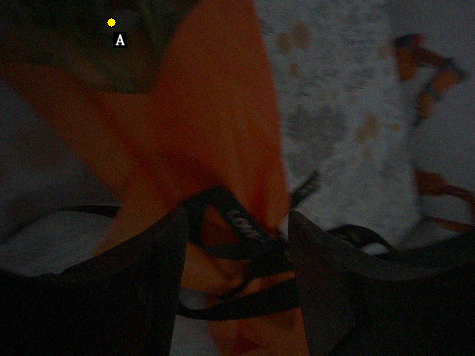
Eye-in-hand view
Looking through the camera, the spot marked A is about 242 millimetres away.
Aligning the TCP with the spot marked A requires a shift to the left.
